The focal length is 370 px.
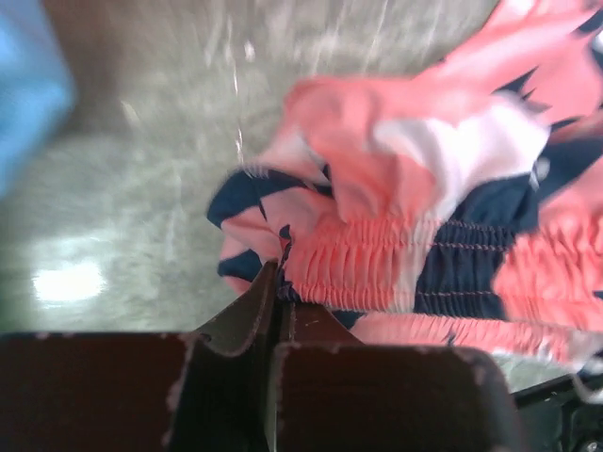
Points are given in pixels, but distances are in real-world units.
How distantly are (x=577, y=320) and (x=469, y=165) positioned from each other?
0.178ft

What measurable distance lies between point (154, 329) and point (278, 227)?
10.5cm

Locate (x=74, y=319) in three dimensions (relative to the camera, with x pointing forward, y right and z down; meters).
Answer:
(0.182, -0.112, 0.046)

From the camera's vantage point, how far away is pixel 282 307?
0.324 ft

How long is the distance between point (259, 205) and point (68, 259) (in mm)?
104

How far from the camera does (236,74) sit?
0.620ft

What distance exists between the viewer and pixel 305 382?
1.26 inches

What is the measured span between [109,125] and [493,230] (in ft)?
0.552

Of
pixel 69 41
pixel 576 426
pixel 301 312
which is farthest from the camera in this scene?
pixel 576 426

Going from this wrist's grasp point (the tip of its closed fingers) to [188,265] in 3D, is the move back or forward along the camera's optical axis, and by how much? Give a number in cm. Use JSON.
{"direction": "forward", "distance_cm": 4.7}

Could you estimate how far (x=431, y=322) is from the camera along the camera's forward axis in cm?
17.0

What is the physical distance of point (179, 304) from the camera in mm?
198

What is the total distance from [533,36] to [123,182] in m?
0.265

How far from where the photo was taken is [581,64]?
24.5 centimetres

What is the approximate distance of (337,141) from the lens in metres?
0.123

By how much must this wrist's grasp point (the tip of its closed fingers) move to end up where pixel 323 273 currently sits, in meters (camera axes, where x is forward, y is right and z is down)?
(-0.042, 0.013, -0.005)

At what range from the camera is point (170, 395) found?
0.107 ft

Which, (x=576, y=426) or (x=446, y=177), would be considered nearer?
(x=446, y=177)

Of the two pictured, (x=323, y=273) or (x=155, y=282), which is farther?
(x=155, y=282)

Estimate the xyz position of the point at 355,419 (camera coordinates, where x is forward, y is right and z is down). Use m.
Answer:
(0.030, 0.005, 0.016)

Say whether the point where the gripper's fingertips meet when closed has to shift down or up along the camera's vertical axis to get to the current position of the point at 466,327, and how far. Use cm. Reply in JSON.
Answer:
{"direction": "down", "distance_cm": 2.9}

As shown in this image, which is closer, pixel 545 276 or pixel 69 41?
pixel 545 276

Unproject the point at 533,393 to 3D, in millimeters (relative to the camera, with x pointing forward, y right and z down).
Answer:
(309, 198, 140)

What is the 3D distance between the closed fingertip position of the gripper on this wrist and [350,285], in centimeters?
5.2

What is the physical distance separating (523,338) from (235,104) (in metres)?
0.181

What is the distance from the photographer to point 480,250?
0.326 feet

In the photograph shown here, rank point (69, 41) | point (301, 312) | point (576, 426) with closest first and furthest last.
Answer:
point (301, 312) → point (69, 41) → point (576, 426)
